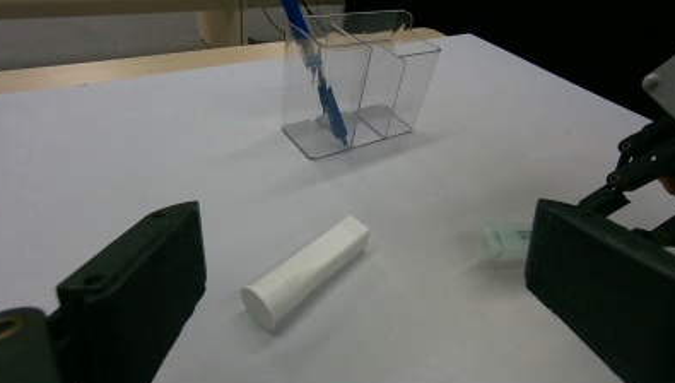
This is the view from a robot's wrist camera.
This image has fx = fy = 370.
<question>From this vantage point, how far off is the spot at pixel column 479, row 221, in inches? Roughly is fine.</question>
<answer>approx. 12 inches</answer>
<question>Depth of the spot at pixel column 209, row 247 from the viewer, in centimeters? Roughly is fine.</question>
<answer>approx. 24 centimeters</answer>
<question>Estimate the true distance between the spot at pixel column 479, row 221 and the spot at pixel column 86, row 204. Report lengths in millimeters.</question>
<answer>approx. 290 millimeters</answer>
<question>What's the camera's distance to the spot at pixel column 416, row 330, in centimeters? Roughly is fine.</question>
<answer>approx. 22 centimeters</answer>
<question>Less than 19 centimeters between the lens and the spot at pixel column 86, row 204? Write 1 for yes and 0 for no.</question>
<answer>0</answer>
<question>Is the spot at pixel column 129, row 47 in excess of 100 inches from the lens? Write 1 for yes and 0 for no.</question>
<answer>0</answer>
